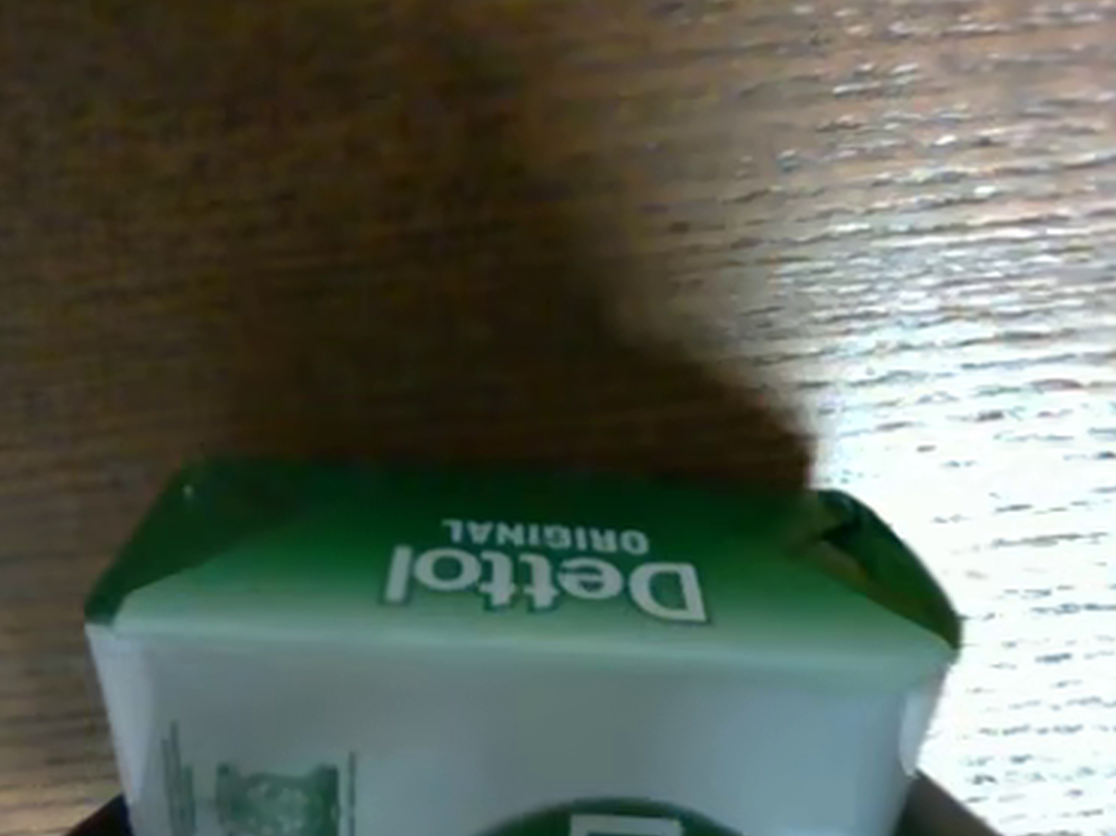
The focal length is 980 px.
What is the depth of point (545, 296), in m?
0.08
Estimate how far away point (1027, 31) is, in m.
0.07
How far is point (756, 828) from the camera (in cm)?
6.4
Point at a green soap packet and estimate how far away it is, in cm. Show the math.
Pixel: (521, 705)
Edge pixels: (112, 727), (924, 727)
Apparent size = 924 - 112 = 812 px
Physical size ≈ 5.2 cm
Distance = focal length × physical size / apparent size = 980 × 5.2 / 812 = 6.3 cm
